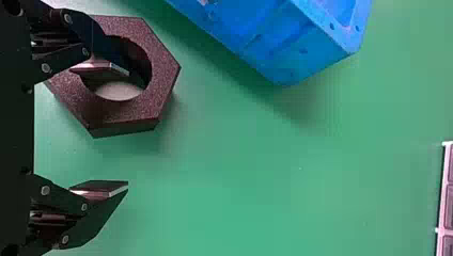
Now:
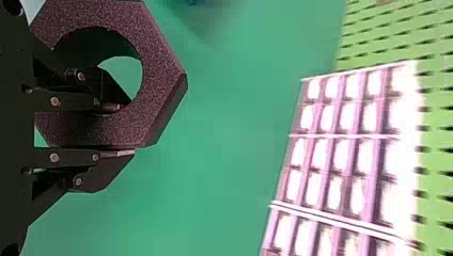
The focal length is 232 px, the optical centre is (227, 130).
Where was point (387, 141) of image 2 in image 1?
out of view
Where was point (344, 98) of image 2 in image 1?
out of view
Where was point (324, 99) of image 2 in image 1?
out of view
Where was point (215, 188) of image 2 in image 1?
out of view
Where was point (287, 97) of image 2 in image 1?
[421, 174]
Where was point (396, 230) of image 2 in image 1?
out of view
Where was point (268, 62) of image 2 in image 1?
[387, 132]
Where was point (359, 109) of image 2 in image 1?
out of view
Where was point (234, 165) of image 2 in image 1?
out of view
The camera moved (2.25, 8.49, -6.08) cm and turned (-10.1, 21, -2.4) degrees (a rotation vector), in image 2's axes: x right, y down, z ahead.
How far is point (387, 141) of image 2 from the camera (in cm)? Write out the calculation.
Same point in image 1: out of view, so can't triangulate
Depth by eye ≈ 40.6 cm
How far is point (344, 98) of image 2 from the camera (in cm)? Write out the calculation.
Same point in image 1: out of view, so can't triangulate
Depth by eye ≈ 49.3 cm
